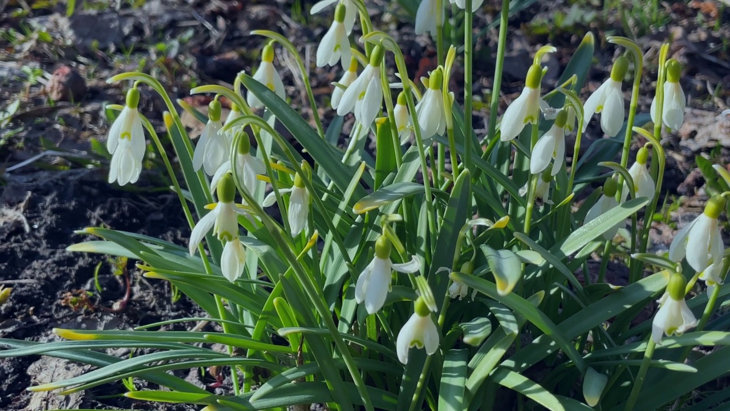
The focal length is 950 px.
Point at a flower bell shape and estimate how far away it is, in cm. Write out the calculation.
Location: (223, 229)
Edge pixels: (220, 178), (228, 280)
Span in pixels = sqrt((228 - 220)^2 + (280 - 178)^2) = 102 px
Physical span ≈ 3.2 cm
Distance from the camera = focal length * physical span / span in pixels = 950 * 3.2 / 102 = 29.8 cm
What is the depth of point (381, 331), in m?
0.375
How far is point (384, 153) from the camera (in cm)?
37.7
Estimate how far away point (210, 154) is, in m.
0.328
